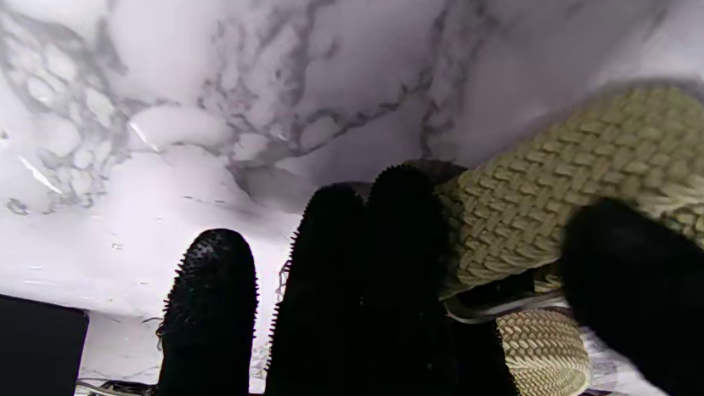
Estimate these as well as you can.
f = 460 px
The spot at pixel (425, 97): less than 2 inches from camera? No
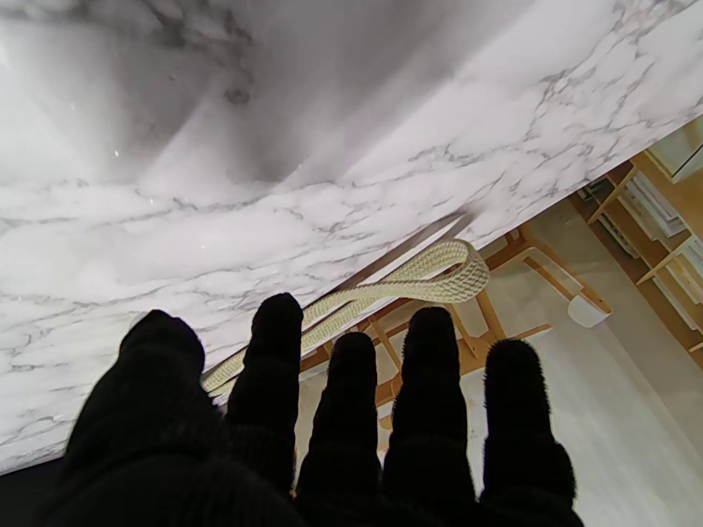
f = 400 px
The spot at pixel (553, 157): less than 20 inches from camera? Yes
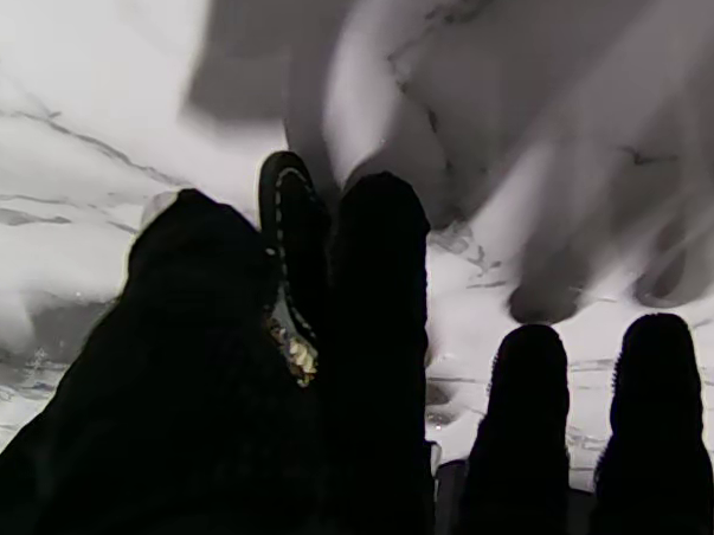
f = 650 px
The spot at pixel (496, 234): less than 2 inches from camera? No
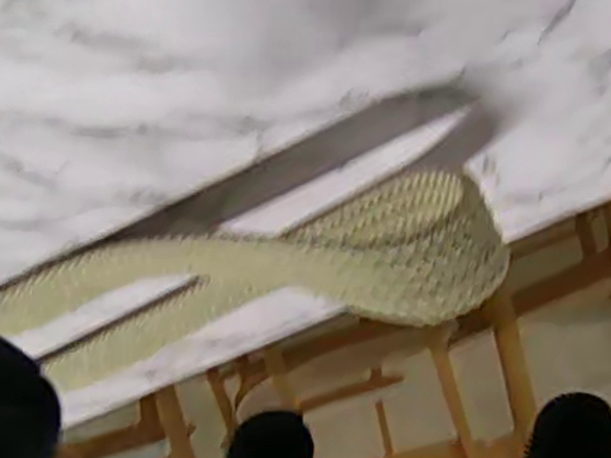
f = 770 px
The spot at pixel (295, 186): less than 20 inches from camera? Yes
